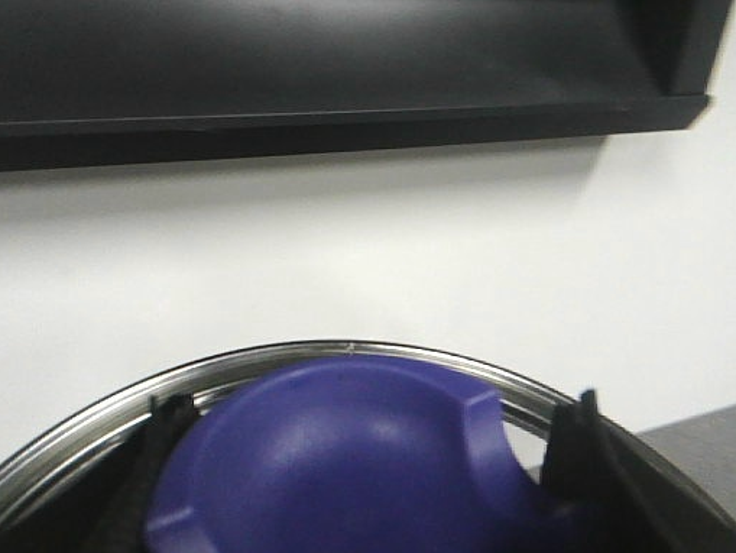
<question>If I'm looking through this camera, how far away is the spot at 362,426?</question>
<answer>10 cm or so.</answer>
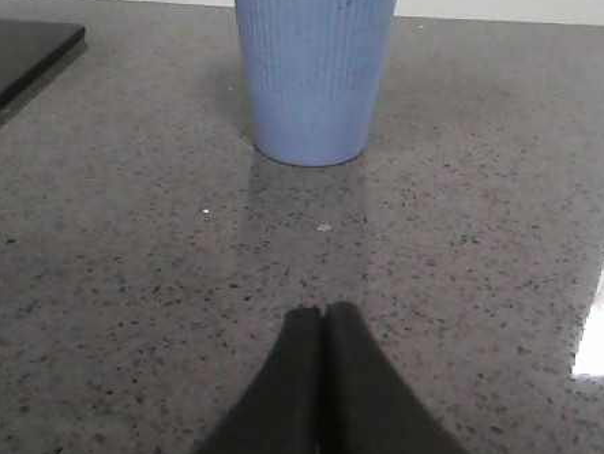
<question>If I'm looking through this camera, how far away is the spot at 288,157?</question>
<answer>31 cm or so.</answer>
